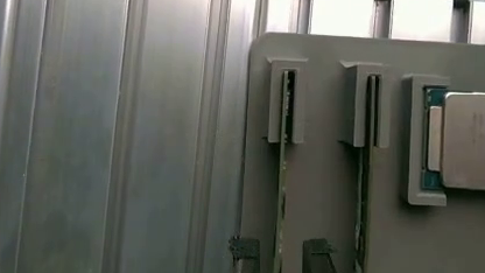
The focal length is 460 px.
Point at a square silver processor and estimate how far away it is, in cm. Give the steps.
Position in the image: (484, 132)
Edges: (482, 189), (484, 94)
Size in pixels = sqrt((484 - 482)^2 + (189 - 94)^2) = 95 px
Physical size: about 4.2 cm
Depth = focal length * physical size / size in pixels = 460 * 4.2 / 95 = 20.3 cm
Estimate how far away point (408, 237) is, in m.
0.212
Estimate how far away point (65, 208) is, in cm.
21.5
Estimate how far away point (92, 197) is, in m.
0.215
